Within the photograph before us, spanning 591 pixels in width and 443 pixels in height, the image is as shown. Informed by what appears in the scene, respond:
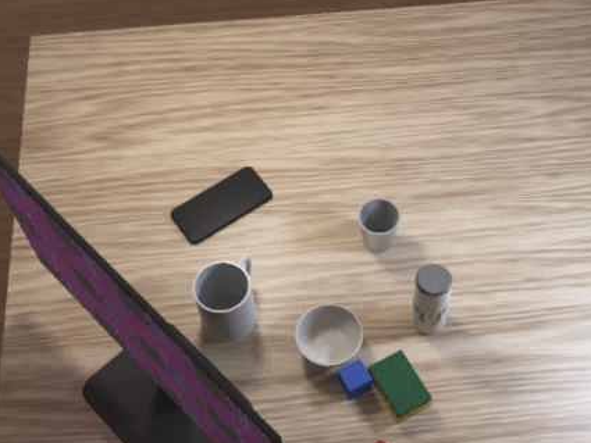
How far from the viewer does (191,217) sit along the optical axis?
64.19 inches

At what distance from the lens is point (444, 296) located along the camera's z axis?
1.409 m

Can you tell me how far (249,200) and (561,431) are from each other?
606 mm

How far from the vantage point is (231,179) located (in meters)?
1.664

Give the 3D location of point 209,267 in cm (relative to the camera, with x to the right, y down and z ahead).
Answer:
(-12.6, 6.7, 147.6)

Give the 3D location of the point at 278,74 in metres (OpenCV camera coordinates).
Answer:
(-0.030, -0.263, 1.784)

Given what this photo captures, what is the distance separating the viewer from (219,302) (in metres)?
1.554

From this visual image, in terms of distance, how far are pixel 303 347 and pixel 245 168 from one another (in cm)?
34.5

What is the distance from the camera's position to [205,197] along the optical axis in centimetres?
164.8

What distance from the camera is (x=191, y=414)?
4.387 ft

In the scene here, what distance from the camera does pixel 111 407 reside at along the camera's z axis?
1.469 meters

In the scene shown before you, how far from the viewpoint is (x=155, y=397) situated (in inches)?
57.99

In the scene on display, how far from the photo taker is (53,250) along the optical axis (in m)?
1.327

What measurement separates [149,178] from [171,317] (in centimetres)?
26.3

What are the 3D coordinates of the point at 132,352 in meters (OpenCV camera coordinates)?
(-0.222, 0.179, 1.378)
